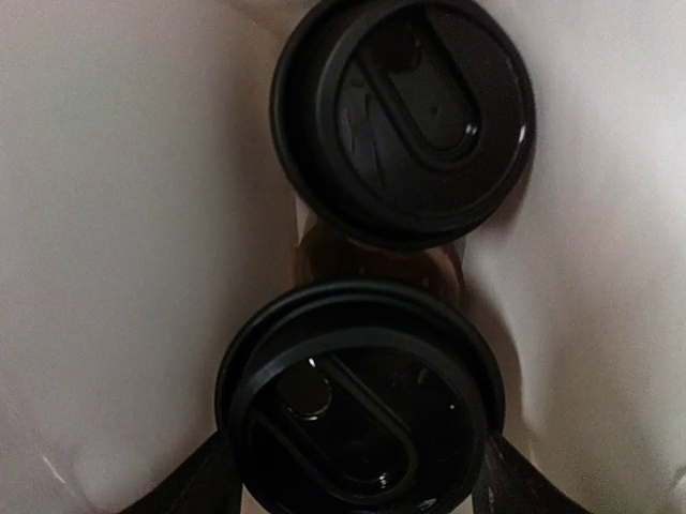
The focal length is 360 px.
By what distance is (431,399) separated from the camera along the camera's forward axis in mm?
87

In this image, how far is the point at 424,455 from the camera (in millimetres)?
89

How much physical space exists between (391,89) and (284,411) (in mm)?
88

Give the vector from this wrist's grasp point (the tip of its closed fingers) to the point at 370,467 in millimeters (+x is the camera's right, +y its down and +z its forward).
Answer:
(4, 3, -2)

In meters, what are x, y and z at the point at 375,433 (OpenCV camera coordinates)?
(0.006, 0.044, 0.089)

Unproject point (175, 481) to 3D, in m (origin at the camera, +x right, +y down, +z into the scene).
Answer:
(-0.040, 0.048, 0.064)

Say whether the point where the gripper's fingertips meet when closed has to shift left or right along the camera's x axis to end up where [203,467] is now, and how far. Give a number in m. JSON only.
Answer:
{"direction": "left", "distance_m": 0.037}

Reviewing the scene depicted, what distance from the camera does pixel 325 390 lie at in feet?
0.287

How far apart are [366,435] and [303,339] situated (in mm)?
32

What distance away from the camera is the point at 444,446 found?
8.8 cm

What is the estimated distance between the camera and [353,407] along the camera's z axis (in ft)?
0.289

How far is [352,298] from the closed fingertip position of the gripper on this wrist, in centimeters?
4.5

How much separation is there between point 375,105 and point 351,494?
105 millimetres

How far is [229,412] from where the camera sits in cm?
8.7

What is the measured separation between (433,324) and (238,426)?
5.8 cm

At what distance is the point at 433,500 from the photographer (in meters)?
0.090

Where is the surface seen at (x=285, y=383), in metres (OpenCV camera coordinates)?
(-0.017, 0.029, 0.087)

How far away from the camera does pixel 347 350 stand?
0.086m

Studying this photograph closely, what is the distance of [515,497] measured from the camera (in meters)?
0.066

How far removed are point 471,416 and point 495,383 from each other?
0.013 metres

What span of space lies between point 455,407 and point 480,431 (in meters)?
0.010
